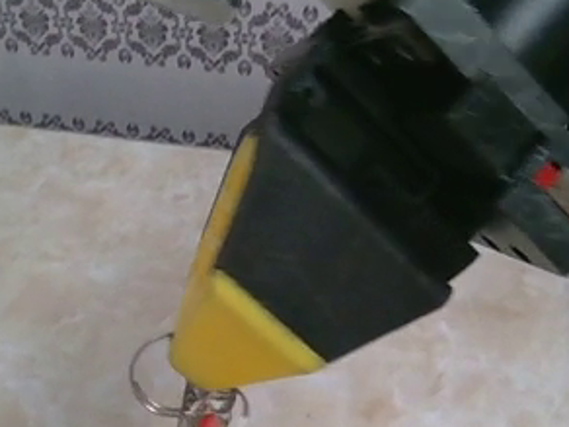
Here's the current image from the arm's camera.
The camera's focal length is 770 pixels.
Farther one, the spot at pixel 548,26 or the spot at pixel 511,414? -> spot at pixel 511,414
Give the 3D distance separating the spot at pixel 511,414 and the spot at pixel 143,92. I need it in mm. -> 486
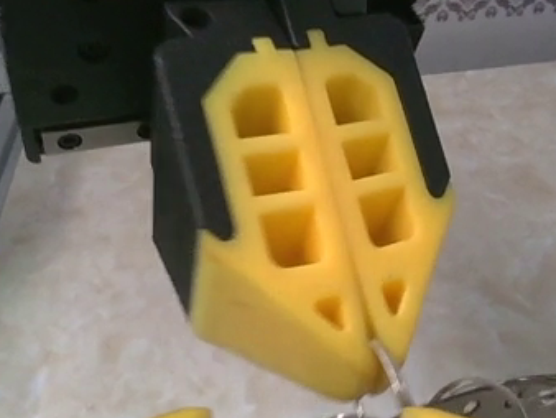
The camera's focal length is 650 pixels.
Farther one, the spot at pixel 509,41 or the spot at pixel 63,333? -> spot at pixel 509,41
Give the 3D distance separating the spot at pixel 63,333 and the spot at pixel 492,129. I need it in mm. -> 417
